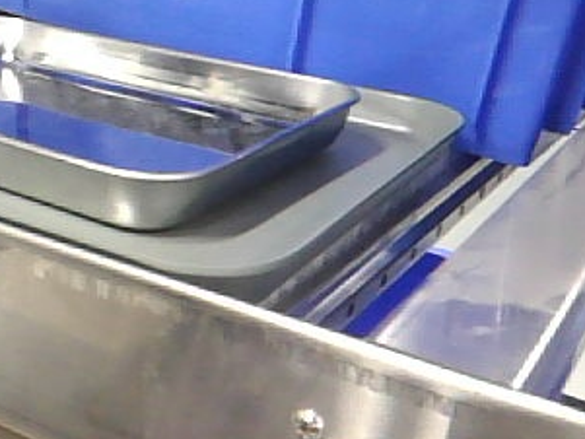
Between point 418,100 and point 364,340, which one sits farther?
point 418,100

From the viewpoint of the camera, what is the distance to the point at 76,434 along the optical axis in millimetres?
278

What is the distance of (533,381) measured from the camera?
24.1 centimetres

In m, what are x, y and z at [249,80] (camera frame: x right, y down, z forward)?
(-0.022, -0.070, 0.487)

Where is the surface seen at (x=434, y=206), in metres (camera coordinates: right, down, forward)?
(0.062, -0.005, 0.436)

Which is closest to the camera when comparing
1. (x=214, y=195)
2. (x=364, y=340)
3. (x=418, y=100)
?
(x=364, y=340)

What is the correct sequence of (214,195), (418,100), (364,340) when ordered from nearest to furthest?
(364,340) < (214,195) < (418,100)

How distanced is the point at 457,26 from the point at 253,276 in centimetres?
22.7

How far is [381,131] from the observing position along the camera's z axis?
0.461m

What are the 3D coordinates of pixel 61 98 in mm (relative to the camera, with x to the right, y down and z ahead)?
(-126, -67, 519)

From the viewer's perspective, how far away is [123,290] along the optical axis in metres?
0.262

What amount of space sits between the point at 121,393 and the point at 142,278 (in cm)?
3.5

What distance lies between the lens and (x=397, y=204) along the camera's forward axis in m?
0.392

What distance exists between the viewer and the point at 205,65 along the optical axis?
0.494 m

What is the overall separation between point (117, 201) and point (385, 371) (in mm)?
115

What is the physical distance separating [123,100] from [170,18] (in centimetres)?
5.3

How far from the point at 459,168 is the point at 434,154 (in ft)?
0.157

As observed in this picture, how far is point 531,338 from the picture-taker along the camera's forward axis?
0.259 metres

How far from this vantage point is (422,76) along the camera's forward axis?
1.558 ft

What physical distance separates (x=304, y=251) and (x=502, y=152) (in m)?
0.207

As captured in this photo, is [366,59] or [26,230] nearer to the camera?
[26,230]

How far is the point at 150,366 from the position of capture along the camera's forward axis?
0.259m

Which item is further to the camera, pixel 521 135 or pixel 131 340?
pixel 521 135
